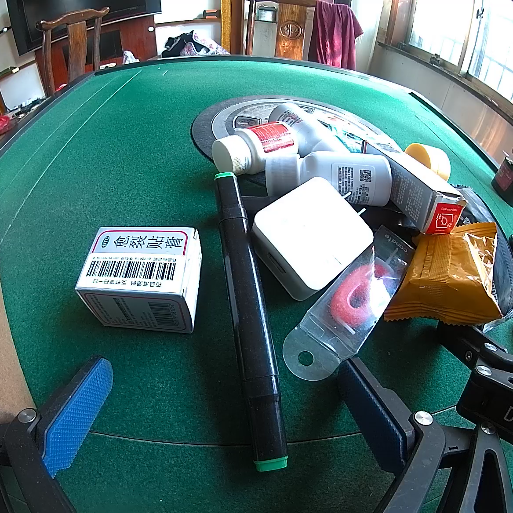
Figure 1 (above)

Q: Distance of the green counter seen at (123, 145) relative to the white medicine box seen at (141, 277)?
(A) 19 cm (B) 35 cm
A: A
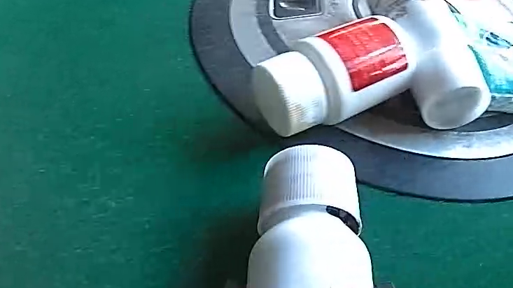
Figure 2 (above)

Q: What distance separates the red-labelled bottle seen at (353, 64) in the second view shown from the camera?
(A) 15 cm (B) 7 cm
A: A
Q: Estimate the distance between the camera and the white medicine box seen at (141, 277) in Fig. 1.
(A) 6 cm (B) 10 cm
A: B
